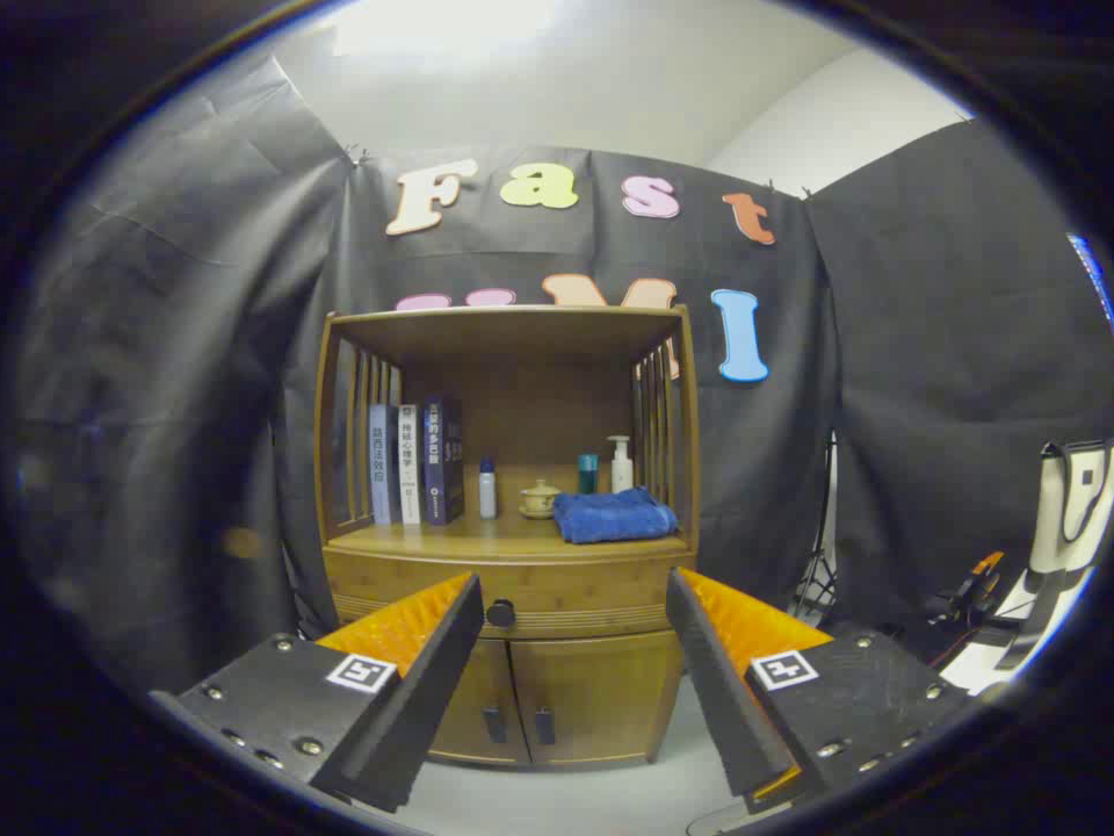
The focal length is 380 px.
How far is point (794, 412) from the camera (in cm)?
98.8
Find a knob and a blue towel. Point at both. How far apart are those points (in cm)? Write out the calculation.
Knob: at (498, 613), depth: about 43.0 cm
Blue towel: at (601, 518), depth: about 55.3 cm
Offset across the image: about 18.2 cm
Depth offset = 55.3 - 43.0 = 12.3 cm
Distance = sqrt(offset across the image^2 + depth offset^2) = sqrt(18.2^2 + 12.3^2) = 22.0 cm
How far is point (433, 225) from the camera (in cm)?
92.5
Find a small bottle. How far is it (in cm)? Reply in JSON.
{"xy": [487, 468], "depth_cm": 75.7}
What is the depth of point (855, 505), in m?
0.94
